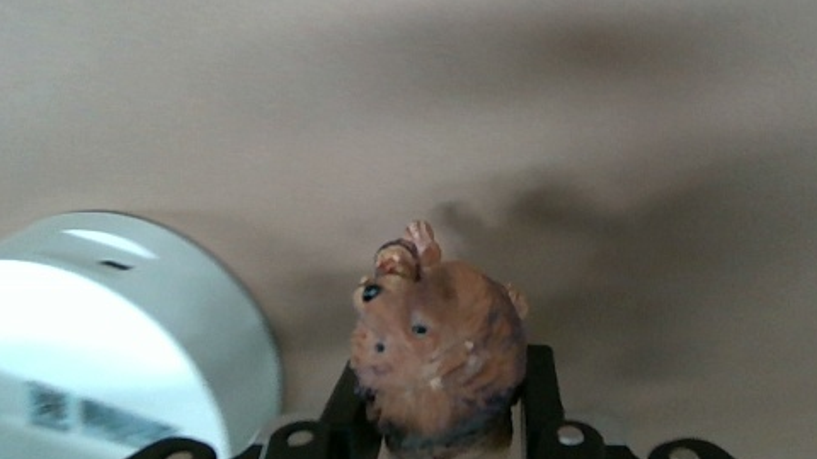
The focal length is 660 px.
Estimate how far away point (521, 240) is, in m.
0.201
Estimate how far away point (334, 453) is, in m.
0.117
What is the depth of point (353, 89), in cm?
19.5
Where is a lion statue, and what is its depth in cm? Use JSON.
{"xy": [434, 368], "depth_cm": 12.0}
